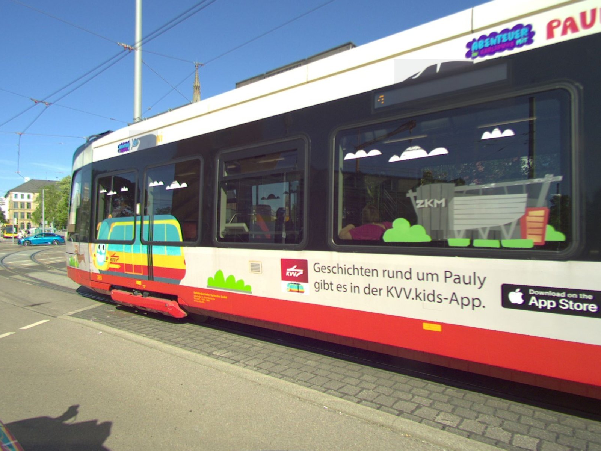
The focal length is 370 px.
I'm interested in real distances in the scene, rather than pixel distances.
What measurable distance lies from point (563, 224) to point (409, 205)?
3.68 feet

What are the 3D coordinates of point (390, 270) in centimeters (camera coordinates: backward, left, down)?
(-350, -82, 40)

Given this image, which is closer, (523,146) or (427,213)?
(427,213)

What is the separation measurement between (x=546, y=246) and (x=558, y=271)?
19 centimetres

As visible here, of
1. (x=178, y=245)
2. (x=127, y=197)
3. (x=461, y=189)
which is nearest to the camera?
(x=461, y=189)

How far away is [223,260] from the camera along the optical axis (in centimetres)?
478

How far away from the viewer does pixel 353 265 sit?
3635 mm

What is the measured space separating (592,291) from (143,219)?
5586mm

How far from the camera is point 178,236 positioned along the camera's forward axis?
539 centimetres

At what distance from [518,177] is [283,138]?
2.35 meters

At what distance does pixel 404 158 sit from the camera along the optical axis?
3.54 meters

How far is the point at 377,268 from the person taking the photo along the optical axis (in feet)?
11.6

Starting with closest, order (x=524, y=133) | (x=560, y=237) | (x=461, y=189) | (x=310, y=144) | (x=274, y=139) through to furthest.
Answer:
(x=560, y=237) → (x=461, y=189) → (x=310, y=144) → (x=274, y=139) → (x=524, y=133)

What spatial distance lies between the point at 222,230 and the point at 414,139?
3160mm

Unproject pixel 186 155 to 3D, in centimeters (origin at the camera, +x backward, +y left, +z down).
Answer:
(-532, 166, -99)

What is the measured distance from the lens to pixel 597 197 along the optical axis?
8.90ft

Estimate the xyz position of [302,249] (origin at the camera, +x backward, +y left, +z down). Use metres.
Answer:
(-4.07, -0.02, 0.25)

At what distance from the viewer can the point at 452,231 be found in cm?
322

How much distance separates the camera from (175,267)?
17.8ft

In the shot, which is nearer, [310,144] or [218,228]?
[310,144]

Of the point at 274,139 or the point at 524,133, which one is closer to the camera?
the point at 274,139

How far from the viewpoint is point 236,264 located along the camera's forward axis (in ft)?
15.3

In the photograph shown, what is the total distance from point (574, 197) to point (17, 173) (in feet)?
101
